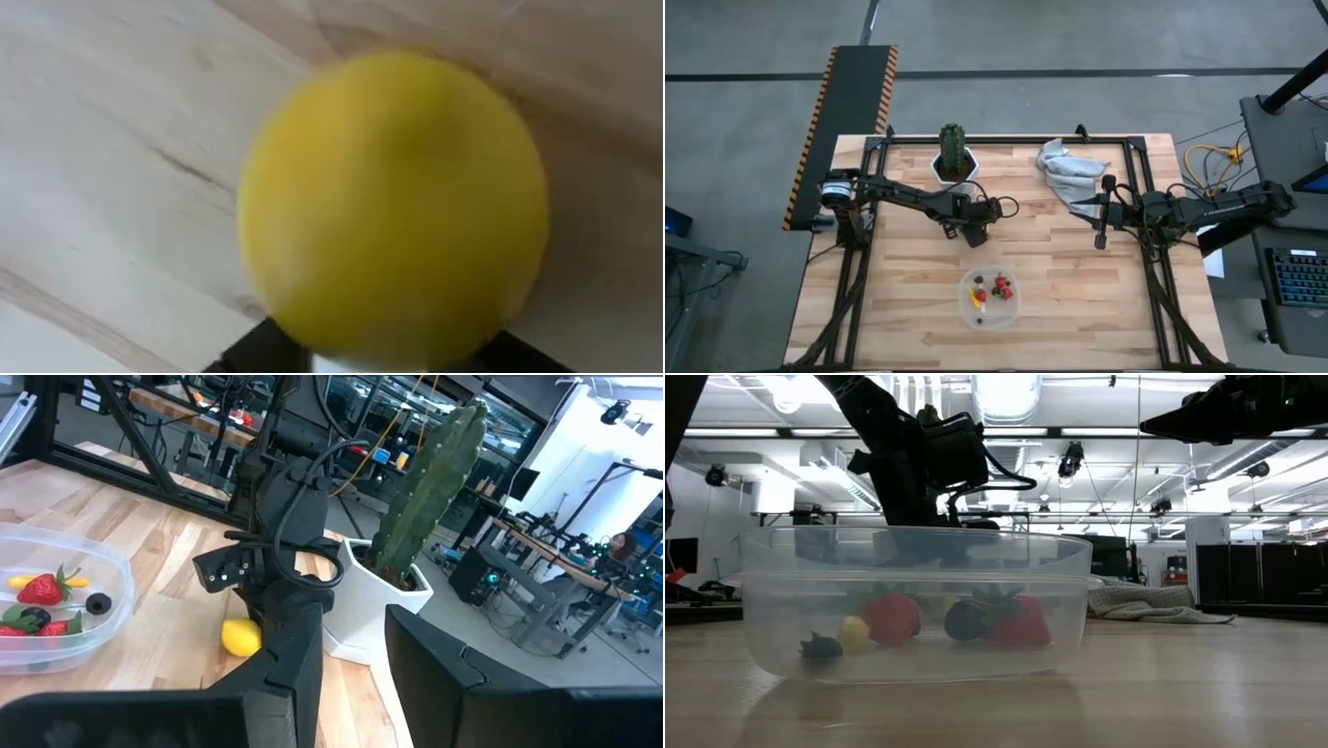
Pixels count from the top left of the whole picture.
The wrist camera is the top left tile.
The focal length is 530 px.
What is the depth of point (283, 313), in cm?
8.1
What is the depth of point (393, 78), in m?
0.075
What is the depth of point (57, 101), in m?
0.124
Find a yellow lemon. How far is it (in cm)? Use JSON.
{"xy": [395, 209], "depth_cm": 7.1}
